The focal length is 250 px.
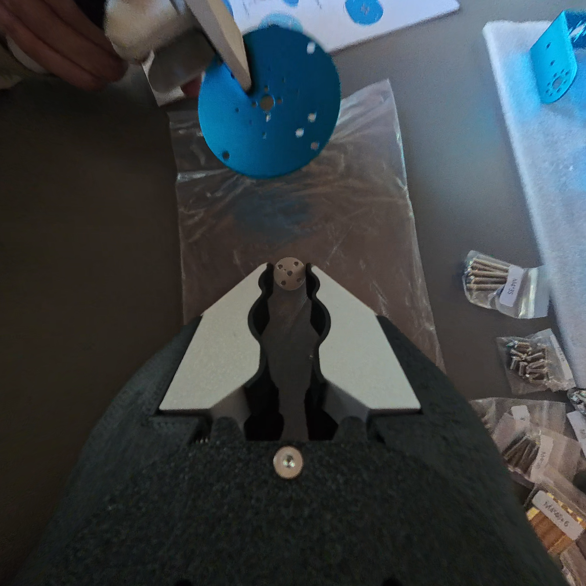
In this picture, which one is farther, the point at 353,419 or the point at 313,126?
the point at 313,126

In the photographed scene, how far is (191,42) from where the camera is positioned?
148 mm

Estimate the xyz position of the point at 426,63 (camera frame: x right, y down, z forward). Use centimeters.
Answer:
(11.7, -20.2, 21.6)

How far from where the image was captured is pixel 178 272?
0.581 feet

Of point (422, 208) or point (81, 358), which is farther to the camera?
point (422, 208)

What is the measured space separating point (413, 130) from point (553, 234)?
136 mm

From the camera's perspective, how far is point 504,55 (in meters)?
0.215

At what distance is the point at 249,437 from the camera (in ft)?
0.523

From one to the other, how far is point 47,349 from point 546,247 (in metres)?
0.365

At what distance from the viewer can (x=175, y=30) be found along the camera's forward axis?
12.8cm

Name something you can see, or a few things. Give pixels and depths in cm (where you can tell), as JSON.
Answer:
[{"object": "dark table", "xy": [79, 253], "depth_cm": 17.6}, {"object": "small silver round hub", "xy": [289, 276], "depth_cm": 15.1}, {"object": "blue bracket", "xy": [561, 63], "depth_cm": 19.2}, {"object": "clear plastic bag", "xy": [301, 228]}]

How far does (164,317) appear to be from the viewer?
17.1 cm

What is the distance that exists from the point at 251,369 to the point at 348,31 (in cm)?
30.0

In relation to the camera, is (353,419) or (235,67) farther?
(235,67)

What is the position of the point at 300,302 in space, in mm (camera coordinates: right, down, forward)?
(5, 7, 176)

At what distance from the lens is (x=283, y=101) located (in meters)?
0.135

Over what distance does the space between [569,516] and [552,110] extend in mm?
301

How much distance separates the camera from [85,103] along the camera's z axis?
197 millimetres
